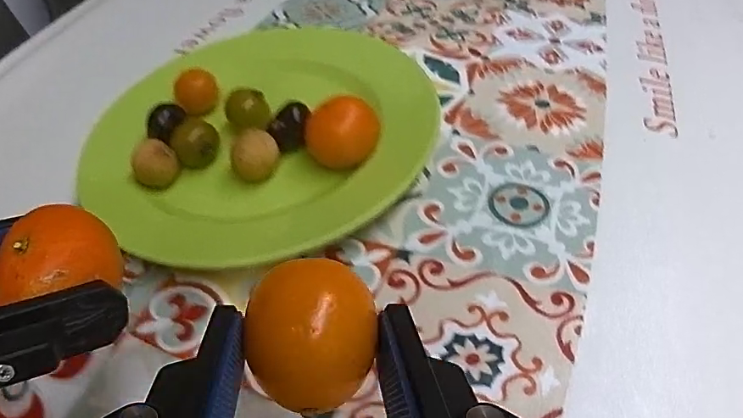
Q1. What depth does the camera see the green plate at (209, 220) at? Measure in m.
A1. 0.266 m

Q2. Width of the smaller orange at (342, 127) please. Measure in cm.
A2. 3.9 cm

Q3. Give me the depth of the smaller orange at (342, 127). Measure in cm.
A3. 26.4 cm

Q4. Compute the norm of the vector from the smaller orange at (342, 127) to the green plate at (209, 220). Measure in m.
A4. 0.083 m

